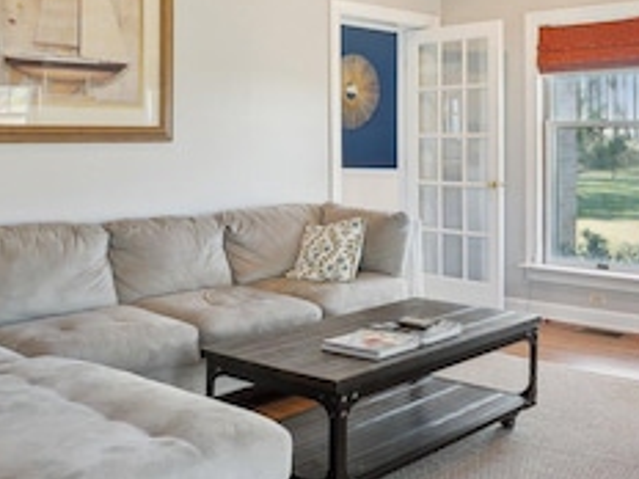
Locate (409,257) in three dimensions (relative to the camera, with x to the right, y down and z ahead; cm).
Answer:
(53, 9, 476)

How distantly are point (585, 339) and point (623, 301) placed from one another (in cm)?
45

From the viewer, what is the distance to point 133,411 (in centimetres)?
237

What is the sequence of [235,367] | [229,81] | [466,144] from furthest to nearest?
[466,144] > [229,81] > [235,367]

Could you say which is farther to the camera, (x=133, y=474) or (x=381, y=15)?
(x=381, y=15)

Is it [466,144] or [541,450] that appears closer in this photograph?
[541,450]

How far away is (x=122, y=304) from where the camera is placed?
13.3 feet

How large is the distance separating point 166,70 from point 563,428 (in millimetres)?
2684

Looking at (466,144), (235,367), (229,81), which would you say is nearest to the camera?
(235,367)

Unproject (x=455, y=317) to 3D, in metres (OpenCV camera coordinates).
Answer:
(0.57, 0.31, 3.41)

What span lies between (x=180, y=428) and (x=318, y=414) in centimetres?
139

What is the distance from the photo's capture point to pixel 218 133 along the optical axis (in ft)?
15.8

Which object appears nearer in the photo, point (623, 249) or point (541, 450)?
point (541, 450)

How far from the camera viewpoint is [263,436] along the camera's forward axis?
2228 millimetres

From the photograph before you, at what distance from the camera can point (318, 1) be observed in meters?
5.22

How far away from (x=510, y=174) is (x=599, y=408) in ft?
7.85

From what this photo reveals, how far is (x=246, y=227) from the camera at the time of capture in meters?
4.67

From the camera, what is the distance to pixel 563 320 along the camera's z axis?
5542 millimetres

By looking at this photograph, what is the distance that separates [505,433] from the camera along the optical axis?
344 cm

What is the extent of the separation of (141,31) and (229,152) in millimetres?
843

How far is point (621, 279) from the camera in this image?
5.21m

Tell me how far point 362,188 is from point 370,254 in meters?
2.76

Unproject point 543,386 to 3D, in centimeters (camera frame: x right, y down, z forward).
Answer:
(110, 71, 403)
